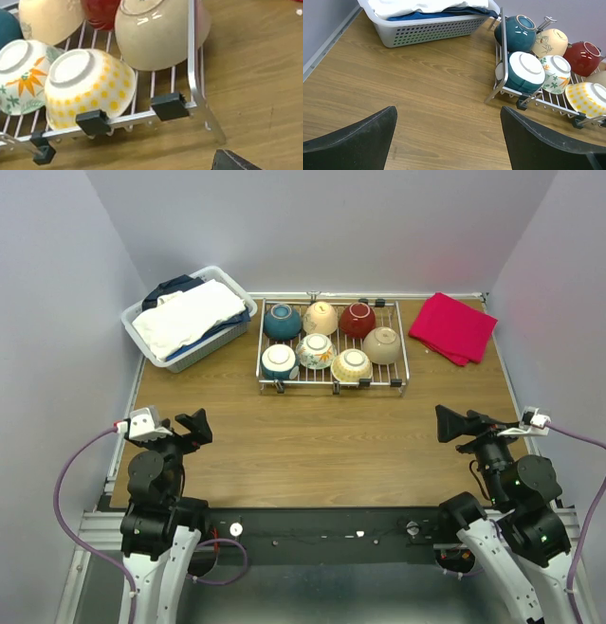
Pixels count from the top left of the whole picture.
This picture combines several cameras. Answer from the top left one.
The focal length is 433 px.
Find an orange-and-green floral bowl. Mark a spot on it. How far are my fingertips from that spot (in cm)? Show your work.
Where the fingertips would meet: pixel (87, 161), depth ≈ 14.9 cm
Orange-and-green floral bowl: pixel (23, 67), depth ≈ 55.3 cm
Forward = object depth - fingertip depth = 55.3 - 14.9 = 40.4 cm
Right of the fingertips ≈ -9.8 cm
Down from the fingertips ≈ -6.7 cm
Total distance = √(forward² + right² + down²) = √(40.4² + (-9.8)² + (-6.7)²) = 42.1 cm
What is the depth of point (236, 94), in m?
0.483
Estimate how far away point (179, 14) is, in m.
0.469
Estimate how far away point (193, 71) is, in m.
0.404
